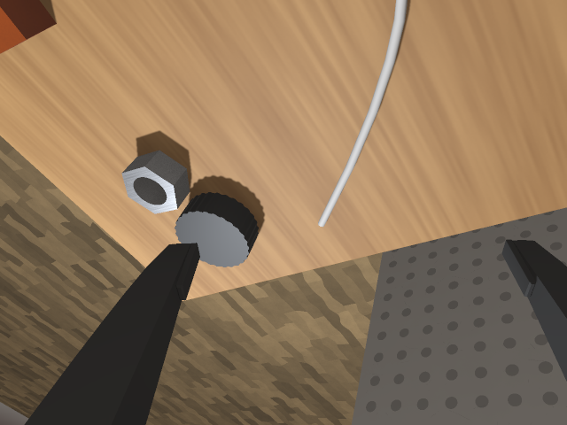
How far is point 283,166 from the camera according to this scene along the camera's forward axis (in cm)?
24.4

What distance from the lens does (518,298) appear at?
0.519m

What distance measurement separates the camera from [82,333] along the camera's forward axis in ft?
8.231

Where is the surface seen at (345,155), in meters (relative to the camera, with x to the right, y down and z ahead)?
(0.033, -0.030, 0.227)

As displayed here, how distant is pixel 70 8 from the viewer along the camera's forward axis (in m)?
0.219

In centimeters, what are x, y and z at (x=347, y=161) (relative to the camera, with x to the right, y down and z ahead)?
(3.3, -2.7, 22.6)

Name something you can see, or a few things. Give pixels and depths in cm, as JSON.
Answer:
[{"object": "nut", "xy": [150, 189], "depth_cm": 27.8}, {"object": "cap", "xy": [218, 228], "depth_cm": 26.8}]

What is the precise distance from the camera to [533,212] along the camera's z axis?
21.5 centimetres

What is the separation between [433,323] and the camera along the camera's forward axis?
1.866 ft

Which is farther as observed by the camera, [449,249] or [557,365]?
[449,249]

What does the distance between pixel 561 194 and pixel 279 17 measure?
6.18 inches

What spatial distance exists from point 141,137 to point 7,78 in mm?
81

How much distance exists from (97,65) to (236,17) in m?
0.087

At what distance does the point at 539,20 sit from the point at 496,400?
41.8cm

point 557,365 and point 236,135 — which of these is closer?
point 236,135

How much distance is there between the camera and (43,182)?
1.689m

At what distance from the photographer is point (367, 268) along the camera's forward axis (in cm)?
148.5
